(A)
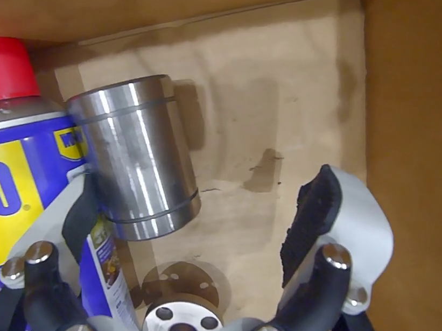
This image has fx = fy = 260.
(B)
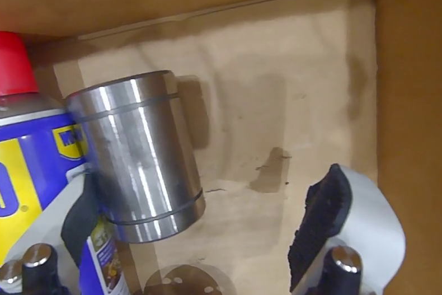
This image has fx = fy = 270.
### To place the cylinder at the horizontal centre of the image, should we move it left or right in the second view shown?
right

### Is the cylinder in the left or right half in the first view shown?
left

